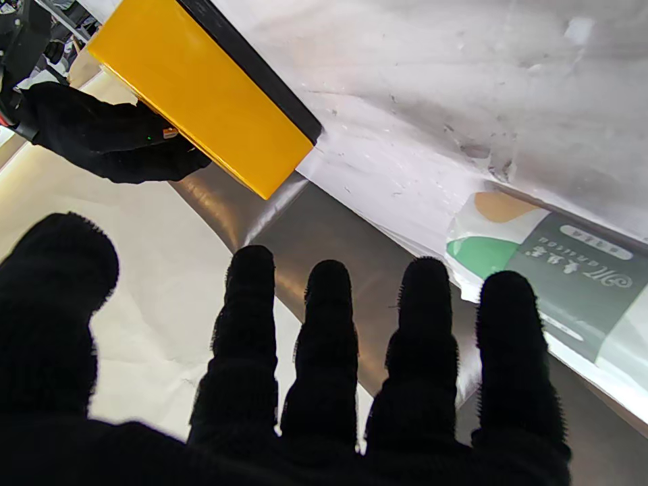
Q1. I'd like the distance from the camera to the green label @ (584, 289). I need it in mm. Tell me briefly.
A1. That's 144 millimetres.

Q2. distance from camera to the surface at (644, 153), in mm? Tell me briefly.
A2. Maybe 109 millimetres.

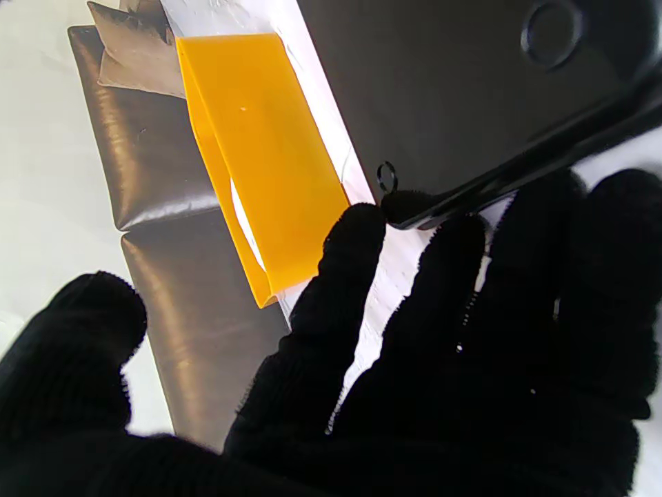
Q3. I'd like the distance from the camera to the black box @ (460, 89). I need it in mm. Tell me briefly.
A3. That's 121 millimetres.

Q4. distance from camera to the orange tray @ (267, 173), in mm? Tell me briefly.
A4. Maybe 209 millimetres.

